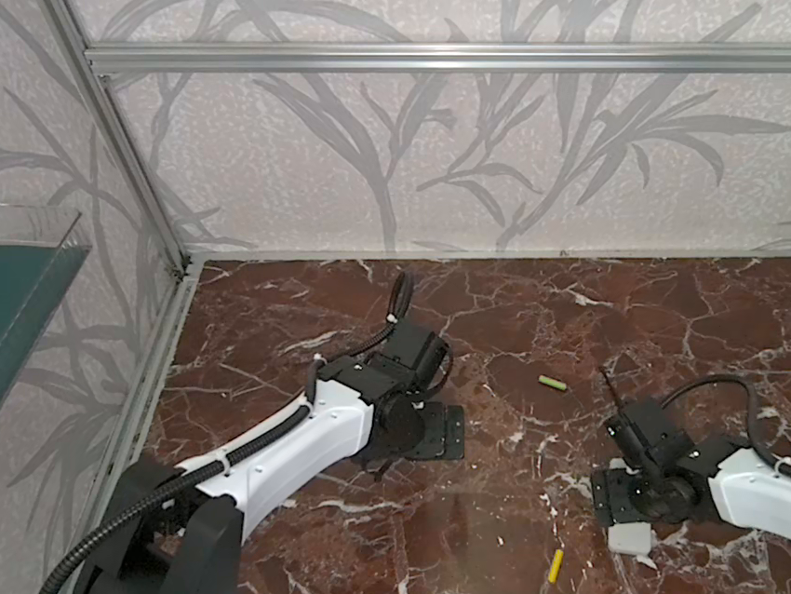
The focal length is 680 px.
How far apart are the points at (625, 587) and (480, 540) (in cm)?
19.5
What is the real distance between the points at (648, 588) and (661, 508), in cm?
18.5
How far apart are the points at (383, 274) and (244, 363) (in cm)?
28.8
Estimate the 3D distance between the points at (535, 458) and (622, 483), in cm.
18.4
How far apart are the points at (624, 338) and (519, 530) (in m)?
0.380
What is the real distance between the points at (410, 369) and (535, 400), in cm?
38.5
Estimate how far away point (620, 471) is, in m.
0.838
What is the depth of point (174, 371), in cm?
109.6
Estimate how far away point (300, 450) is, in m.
0.554
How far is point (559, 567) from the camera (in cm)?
88.6
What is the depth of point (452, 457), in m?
0.818
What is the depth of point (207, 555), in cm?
44.9
